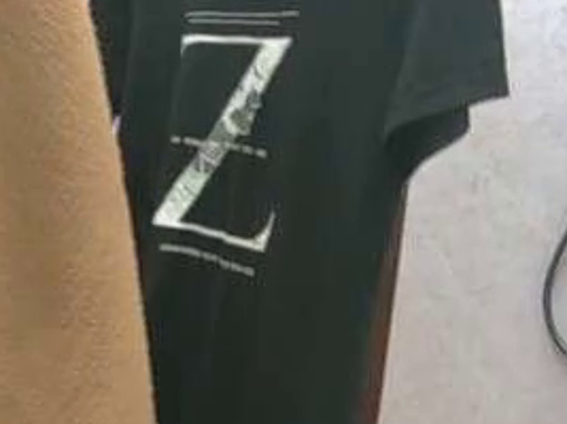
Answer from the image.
Q1. Camera distance of the spot at pixel (525, 331)?
A1. It's 1.44 m away.

Q2. Ranking the spot at pixel (432, 261) and the spot at pixel (209, 68) by distance from the camera, which comes out farther?
A2. The spot at pixel (432, 261) lies farther out.

Q3. Range to the spot at pixel (466, 285)?
A3. Close to 1.48 m.

Q4. The spot at pixel (540, 403) is how far from the camera?
A4. I'd say 1.44 m.

Q5. need distance the spot at pixel (466, 285) to the spot at pixel (209, 68)
A5. roughly 0.95 m

Q6. What is the true 3D distance from the spot at pixel (540, 403) to the spot at pixel (525, 331)?
A6. approx 0.13 m

